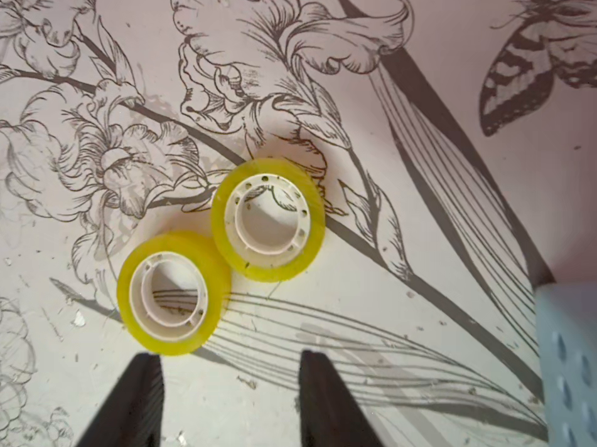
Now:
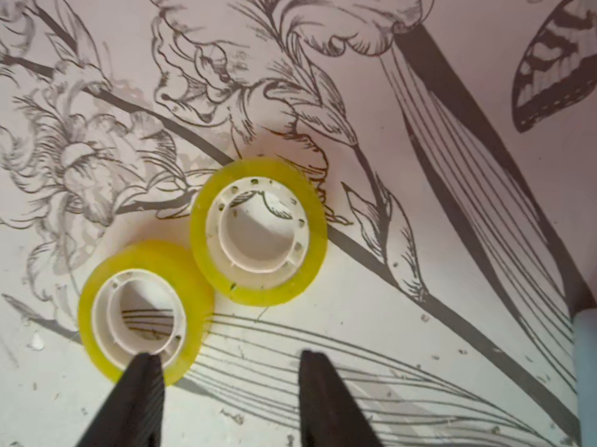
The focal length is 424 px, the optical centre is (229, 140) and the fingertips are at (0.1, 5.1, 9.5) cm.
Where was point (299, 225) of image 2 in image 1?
[303, 215]
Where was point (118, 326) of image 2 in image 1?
[150, 303]
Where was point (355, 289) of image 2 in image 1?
[351, 270]
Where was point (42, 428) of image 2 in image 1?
[82, 395]
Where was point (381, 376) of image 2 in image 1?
[373, 345]
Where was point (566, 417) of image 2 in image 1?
[531, 378]
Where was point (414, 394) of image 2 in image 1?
[402, 361]
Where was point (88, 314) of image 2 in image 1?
[125, 293]
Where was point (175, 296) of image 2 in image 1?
[198, 274]
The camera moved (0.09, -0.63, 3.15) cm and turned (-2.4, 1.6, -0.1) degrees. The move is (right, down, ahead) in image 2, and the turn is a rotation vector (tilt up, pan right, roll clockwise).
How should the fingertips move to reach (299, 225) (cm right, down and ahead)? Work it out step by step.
Same point in image 1: (303, 215)
Lens distortion: small
Without the rotation = (303, 215) rotated by (2.4, -1.6, 0.1) degrees = (290, 197)
Disparity in y = 197 - 225 = -28 px
Pixels from centre = 197 - 140 = 57 px
Depth = (focal length * move down - pixels from centre * move ahead) / disparity = (424 * (-0.63) - 57 * 3.15) / (-28) = (-267.12 - 179.55) / (-28) = -446.67 / (-28) = 16.0 cm
Right of the camera: about 2.7 cm
Down from the camera: about 3.0 cm
From the fingertips = (right, down, depth) - fingertips = (2.7, 3.0, 16.0) - (0.1, 5.1, 9.5) = (2.6, -2.1, 6.5) cm
Between the fingers? no
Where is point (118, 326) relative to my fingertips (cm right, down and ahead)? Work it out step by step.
Same point in image 1: (150, 303)
Lens distortion: small
Without the rotation = (150, 303) rotated by (2.4, -1.6, 0.1) degrees = (139, 284)
Disparity in y = 284 - 326 = -42 px
Pixels from centre = 284 - 140 = 144 px
Depth = (focal length * move down - pixels from centre * move ahead) / disparity = (424 * (-0.63) - 144 * 3.15) / (-42) = (-267.12 - 453.6) / (-42) = -720.72 / (-42) = 17.2 cm
Right of the camera: about -4.5 cm
Down from the camera: about 7.0 cm
From the fingertips = (right, down, depth) - fingertips = (-4.5, 7.0, 17.2) - (0.1, 5.1, 9.5) = (-4.6, 1.9, 7.7) cm
Between the fingers? no
